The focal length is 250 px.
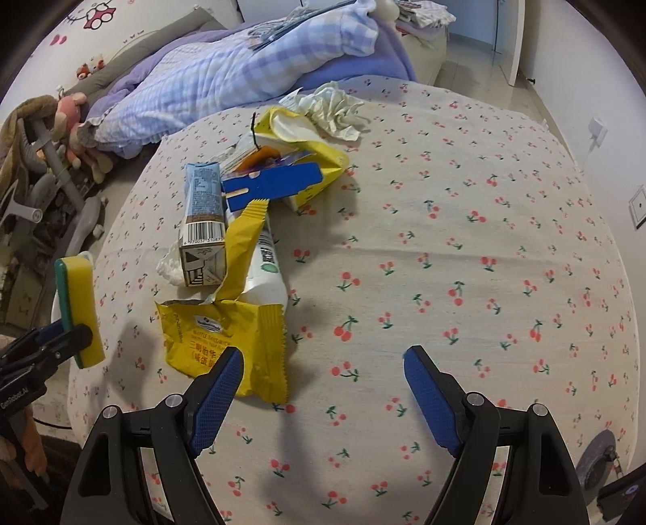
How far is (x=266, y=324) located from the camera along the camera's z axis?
121mm

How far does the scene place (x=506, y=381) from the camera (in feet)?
0.429

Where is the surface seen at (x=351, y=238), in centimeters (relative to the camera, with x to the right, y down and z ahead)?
(2.1, -3.6, 19.4)

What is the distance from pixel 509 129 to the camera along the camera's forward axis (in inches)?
9.09

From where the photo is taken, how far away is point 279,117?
0.593 ft

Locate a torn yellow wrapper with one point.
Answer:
(226, 343)

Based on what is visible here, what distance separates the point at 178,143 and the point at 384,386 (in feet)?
1.580

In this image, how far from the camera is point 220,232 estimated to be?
0.160m

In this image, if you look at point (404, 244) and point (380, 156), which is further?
point (380, 156)

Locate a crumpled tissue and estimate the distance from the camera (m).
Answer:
(335, 109), 0.235 m

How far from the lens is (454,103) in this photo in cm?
25.1

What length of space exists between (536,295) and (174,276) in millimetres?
304

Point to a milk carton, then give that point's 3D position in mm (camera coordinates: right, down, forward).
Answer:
[202, 230], at (-84, -37, 154)

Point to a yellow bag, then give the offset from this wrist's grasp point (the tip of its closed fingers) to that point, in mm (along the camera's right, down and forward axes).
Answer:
(298, 133), offset (-23, -160, 48)

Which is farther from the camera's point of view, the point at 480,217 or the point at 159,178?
the point at 159,178

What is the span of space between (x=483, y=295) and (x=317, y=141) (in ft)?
0.563

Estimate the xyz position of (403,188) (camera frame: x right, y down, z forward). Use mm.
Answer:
(72, -88, 209)

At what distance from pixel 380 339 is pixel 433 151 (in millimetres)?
209

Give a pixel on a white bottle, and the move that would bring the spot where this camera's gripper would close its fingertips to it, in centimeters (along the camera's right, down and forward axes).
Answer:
[266,275], offset (-3.8, -4.2, 2.5)

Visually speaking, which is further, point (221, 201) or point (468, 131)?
point (468, 131)

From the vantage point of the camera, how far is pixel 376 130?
251 mm

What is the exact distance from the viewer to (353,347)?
0.160m
